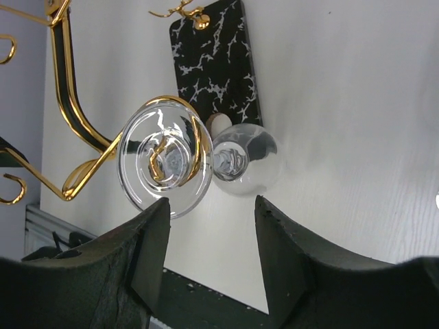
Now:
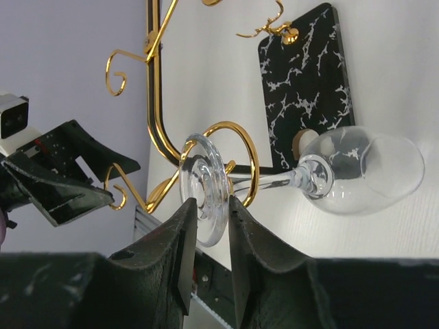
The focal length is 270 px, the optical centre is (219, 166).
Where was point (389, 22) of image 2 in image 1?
[286, 22]
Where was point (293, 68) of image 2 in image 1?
[205, 54]
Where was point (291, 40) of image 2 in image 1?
[203, 26]
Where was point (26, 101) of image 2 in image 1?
out of view
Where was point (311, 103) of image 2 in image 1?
[222, 88]
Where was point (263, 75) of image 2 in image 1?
[175, 58]
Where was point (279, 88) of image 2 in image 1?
[191, 73]
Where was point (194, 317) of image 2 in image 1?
hidden
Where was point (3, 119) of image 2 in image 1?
moved
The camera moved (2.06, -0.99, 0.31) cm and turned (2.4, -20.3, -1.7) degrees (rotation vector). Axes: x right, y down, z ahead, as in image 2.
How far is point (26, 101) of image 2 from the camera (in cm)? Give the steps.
Match in image 1: out of view, so can't triangulate
Depth ~ 32.8 cm
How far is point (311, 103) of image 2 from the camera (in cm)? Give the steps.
Match in image 1: (222, 88)
Lens distortion: small
Corrected for the turn = (222, 88) rotated by (-2.4, 20.3, 1.7) degrees = (324, 97)
Shift in x = 324 - 311 = 13 px
Pixels from centre = 324 - 219 = 105 px
Depth = (focal length * move right - pixels from centre * move ahead) / shift = (270 * 2.06 - 105 * 0.31) / 13 = (556.2 - 32.55) / 13 = 523.65 / 13 = 40.3 cm
